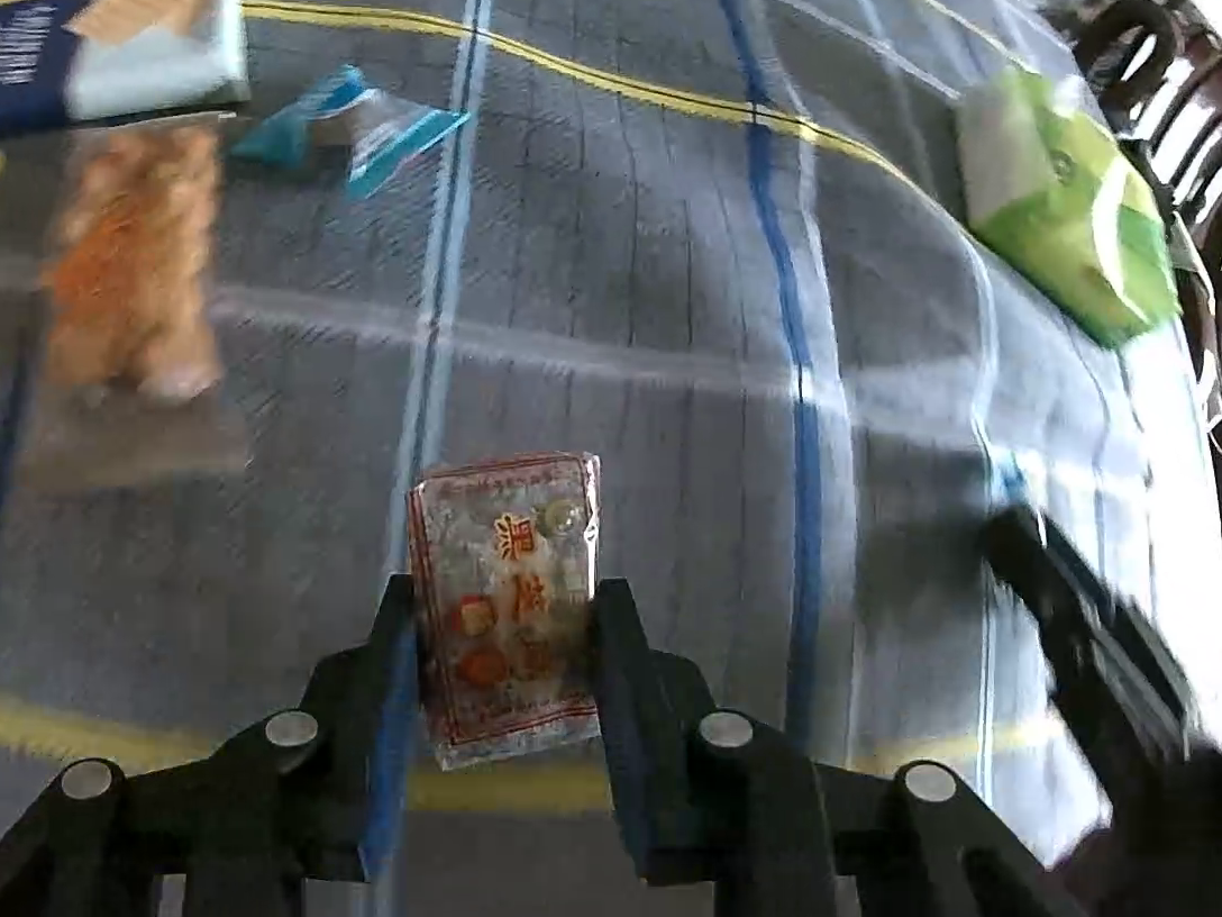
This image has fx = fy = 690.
1. the red packet at [499, 534] how wide
about 0.027 m
2. what is distance of the red packet at [499, 534] to the camera
about 0.110 m
